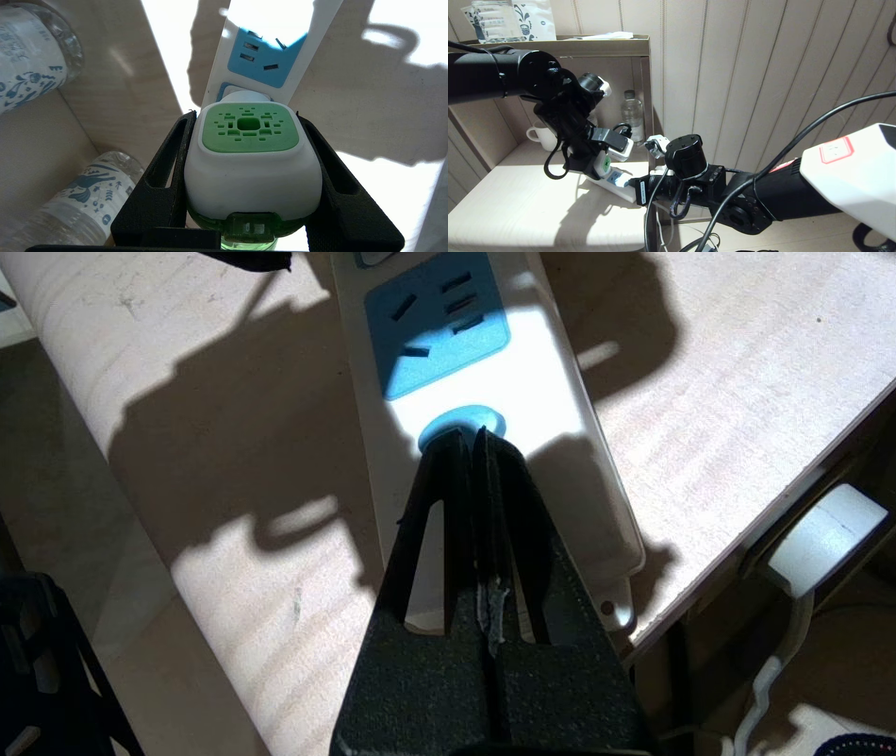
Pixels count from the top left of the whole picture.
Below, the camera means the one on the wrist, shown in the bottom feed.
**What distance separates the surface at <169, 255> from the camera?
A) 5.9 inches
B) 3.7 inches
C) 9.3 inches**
C) 9.3 inches

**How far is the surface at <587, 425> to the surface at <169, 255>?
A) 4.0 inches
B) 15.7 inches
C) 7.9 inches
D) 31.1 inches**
C) 7.9 inches

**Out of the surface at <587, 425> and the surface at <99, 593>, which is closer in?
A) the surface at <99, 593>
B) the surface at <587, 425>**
B) the surface at <587, 425>

